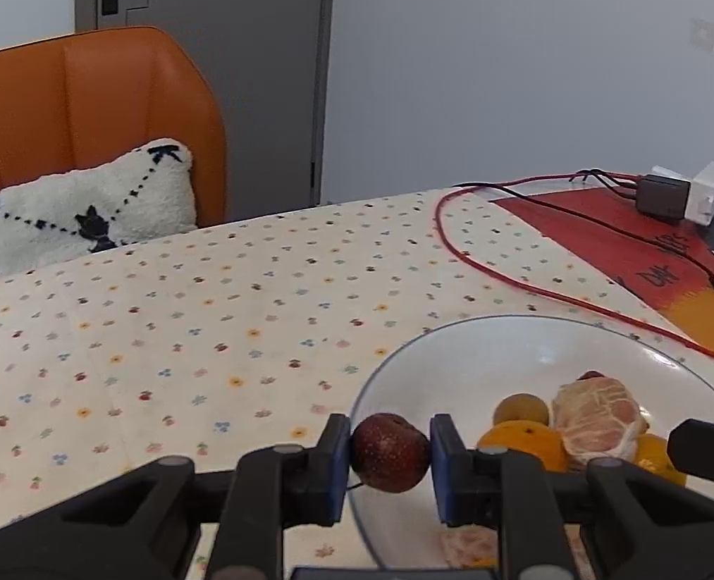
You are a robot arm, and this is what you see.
Tell me how far into the scene the surface at 490,335 sits, measured from the camera. Use a full sentence. The range from the camera to the surface at 490,335 is 11.2 inches.
Between the surface at 648,503 and the surface at 221,134, which is at greater depth? Use a full sentence. Comparing the surface at 221,134 and the surface at 648,503, the more distant object is the surface at 221,134.
Could you check which is nearer to the camera, the surface at 92,123 or the surface at 528,76? Use a full sentence. When the surface at 92,123 and the surface at 528,76 are compared by distance to the camera, the closer is the surface at 92,123.
How far away does the surface at 468,109 sit from the point where this was shot? Use a full sentence. The surface at 468,109 appears at a camera distance of 49.2 inches.
What distance is the surface at 94,368 from the camera at? Use a full sentence. The z-distance from the camera to the surface at 94,368 is 11.3 inches.
